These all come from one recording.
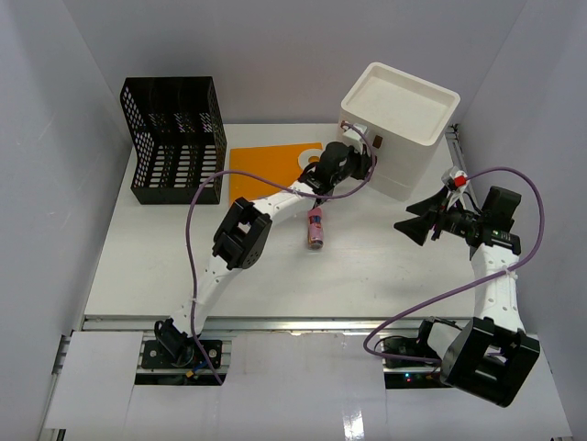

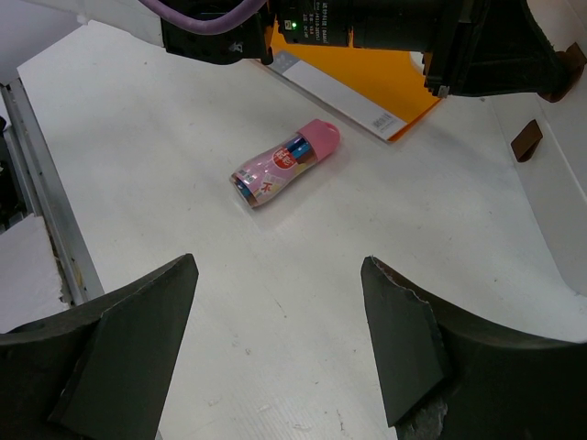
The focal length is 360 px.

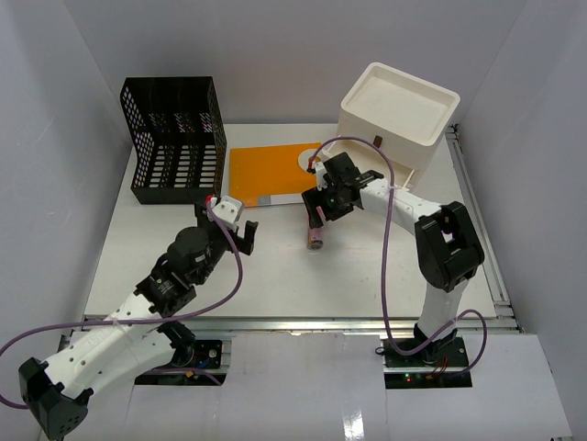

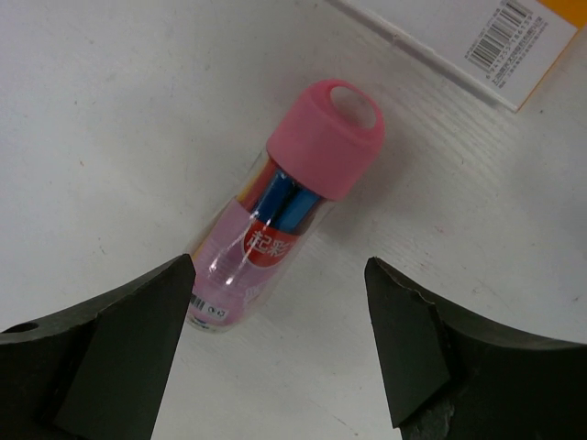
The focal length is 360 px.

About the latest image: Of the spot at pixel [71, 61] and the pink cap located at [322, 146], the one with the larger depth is the spot at pixel [71, 61].
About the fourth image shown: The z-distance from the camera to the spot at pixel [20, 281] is 25.8 centimetres.
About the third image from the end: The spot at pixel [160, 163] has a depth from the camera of 48.7 centimetres.
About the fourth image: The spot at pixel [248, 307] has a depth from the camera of 17.9 centimetres.
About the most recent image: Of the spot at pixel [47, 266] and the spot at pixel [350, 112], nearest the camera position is the spot at pixel [350, 112].
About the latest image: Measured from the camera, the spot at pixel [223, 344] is 23.9 centimetres away.
